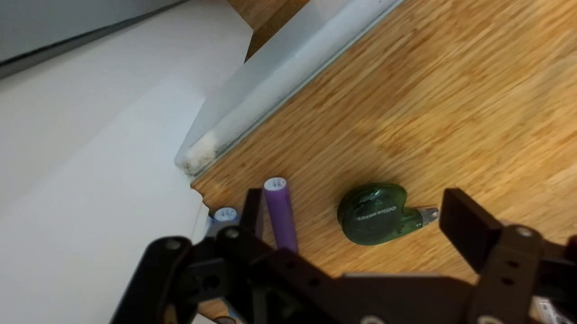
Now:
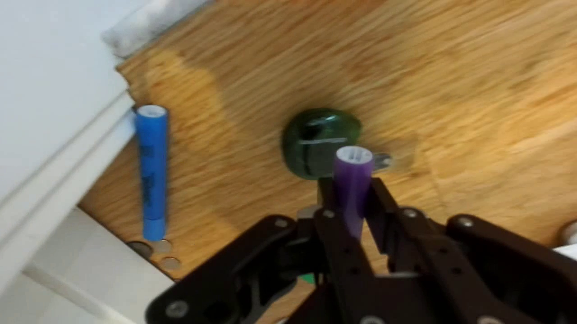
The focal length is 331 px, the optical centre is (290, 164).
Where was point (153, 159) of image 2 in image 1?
hidden
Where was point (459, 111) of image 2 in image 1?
[491, 161]
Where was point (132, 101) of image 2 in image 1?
[207, 209]
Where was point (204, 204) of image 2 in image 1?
hidden
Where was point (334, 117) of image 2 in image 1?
[380, 190]
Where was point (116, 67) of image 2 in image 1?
[191, 185]
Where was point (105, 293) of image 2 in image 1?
out of view
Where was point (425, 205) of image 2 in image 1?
hidden
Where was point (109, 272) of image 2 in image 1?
out of view
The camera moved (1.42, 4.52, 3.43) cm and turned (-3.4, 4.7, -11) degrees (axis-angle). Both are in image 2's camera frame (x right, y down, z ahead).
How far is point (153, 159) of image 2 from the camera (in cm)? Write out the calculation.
Same point in image 1: hidden, so can't triangulate
Depth by eye ~ 22.6 cm
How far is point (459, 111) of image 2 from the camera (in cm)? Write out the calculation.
Same point in image 1: (491, 161)
Lens distortion: small
Without the rotation = (491, 161) rotated by (3.4, -4.7, 11) degrees = (454, 176)
Parallax in y = 176 - 111 = 65 px
Pixels from centre = 176 - 164 = 12 px
Depth = (focal length * move down - pixels from centre * move ahead) / parallax = (331 * 4.52 - 12 * 3.43) / 65 = (1496.12 - 41.16) / 65 = 1454.96 / 65 = 22.4 cm
